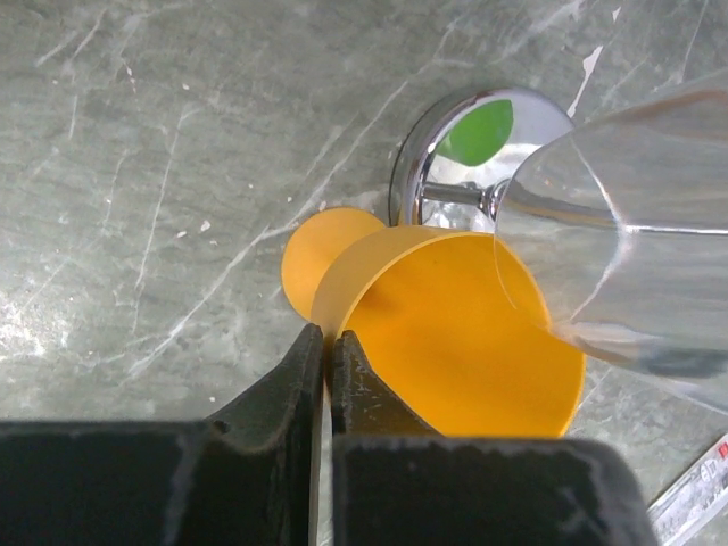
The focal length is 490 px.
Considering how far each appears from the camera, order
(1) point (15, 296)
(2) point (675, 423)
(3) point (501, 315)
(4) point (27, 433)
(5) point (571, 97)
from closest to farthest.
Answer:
1. (4) point (27, 433)
2. (3) point (501, 315)
3. (1) point (15, 296)
4. (5) point (571, 97)
5. (2) point (675, 423)

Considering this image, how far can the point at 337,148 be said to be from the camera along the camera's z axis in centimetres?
28.4

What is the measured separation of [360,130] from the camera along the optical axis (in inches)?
11.29

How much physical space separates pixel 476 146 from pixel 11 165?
245mm

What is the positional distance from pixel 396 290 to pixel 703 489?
48.4cm

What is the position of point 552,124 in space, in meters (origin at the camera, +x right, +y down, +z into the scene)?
(0.121, -0.096, 0.318)

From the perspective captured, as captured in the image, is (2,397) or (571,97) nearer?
(2,397)

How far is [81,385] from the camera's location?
0.846 ft

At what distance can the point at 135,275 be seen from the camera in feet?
0.844

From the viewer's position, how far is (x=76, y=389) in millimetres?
258

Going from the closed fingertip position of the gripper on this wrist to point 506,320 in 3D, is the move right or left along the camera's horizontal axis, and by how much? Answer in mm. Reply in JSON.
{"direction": "right", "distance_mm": 60}

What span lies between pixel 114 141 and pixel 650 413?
0.469m

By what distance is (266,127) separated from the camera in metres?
0.267

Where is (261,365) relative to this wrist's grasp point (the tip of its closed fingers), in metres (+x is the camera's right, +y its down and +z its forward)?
(-0.053, 0.037, 0.145)

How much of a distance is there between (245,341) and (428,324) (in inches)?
5.24

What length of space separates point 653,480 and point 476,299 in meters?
0.405

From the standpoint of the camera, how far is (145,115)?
24.4 cm

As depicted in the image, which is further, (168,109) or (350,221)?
(350,221)

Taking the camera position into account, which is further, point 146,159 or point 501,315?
point 146,159

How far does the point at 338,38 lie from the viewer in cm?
27.1

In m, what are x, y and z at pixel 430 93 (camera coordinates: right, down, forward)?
(0.040, -0.109, 0.298)

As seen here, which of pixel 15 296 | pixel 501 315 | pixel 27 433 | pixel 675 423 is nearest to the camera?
pixel 27 433

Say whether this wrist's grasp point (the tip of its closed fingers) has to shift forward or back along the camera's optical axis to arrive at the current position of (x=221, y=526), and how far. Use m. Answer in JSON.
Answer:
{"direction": "back", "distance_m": 0.111}

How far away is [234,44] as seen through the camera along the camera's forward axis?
252mm

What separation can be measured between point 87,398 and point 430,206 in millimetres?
221

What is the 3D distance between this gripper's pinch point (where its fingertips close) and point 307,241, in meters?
0.135

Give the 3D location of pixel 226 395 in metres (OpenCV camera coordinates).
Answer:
(-0.081, 0.073, 0.289)
